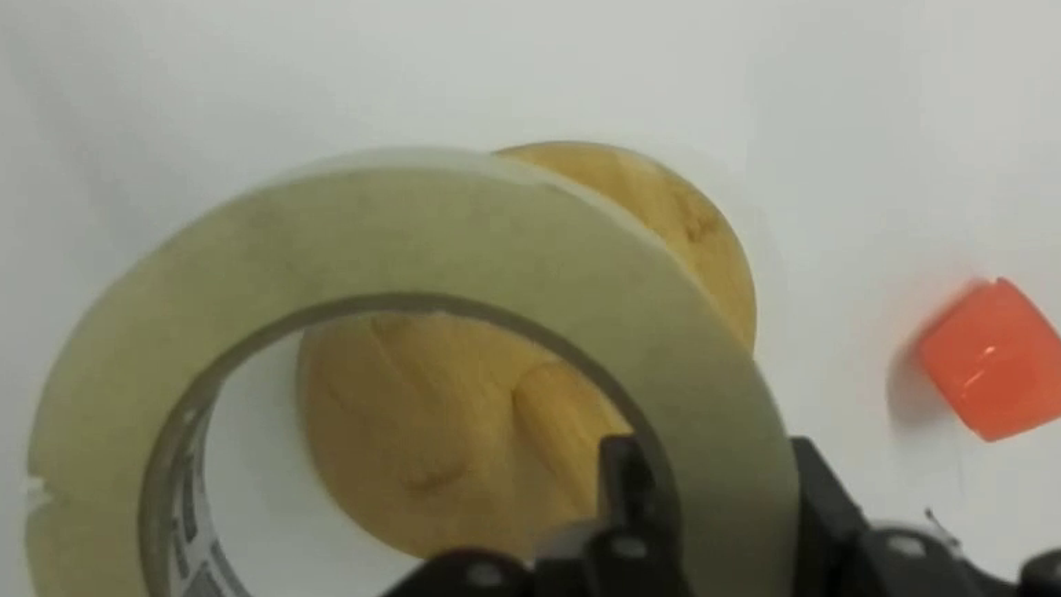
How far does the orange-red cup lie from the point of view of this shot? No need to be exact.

0.38 m

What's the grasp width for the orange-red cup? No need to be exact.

0.04 m

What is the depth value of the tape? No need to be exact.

0.13 m

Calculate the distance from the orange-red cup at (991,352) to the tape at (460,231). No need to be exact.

0.31 m

